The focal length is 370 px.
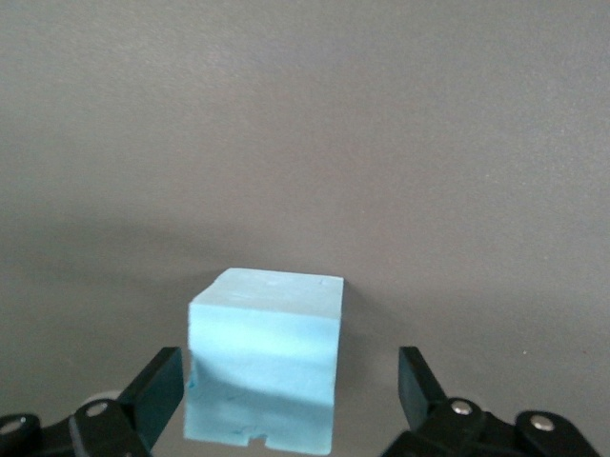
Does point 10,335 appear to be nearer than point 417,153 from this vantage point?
No

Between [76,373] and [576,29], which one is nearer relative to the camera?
[576,29]

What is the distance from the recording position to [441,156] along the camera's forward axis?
0.186m

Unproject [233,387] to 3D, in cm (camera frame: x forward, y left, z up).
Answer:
(13.9, 2.8, -6.0)

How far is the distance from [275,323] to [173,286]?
0.303ft

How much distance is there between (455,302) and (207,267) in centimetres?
13.4

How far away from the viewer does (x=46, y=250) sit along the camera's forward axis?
204 mm

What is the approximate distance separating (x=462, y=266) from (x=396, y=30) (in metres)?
0.124

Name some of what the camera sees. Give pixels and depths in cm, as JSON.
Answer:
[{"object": "block", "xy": [268, 353], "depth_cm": 13.6}]

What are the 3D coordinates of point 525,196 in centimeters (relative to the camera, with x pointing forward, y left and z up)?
(18.7, -11.1, 1.7)

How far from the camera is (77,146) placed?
196 mm

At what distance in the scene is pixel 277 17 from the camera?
182mm

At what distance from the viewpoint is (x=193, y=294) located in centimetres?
20.3

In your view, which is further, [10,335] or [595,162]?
[10,335]

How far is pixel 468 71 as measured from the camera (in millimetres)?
180

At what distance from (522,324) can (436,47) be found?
150mm

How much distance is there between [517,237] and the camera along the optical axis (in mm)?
190

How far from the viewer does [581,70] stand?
0.177 meters
